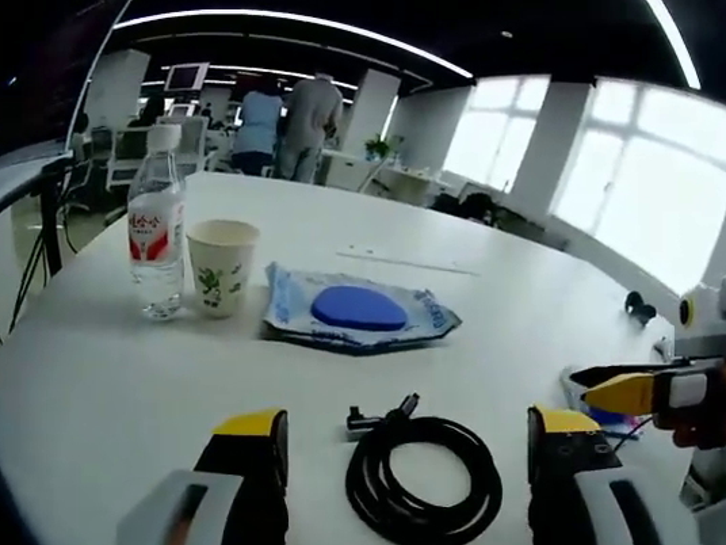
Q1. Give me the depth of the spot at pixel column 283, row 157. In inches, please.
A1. 97.3 in, roughly.

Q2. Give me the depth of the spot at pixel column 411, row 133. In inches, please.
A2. 218.3 in, roughly.

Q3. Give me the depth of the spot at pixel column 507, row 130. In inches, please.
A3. 123.7 in, roughly.

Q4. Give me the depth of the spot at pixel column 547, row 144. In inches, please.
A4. 97.6 in, roughly.

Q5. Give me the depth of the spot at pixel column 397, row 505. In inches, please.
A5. 5.2 in, roughly.

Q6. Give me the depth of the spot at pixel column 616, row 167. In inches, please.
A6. 67.7 in, roughly.

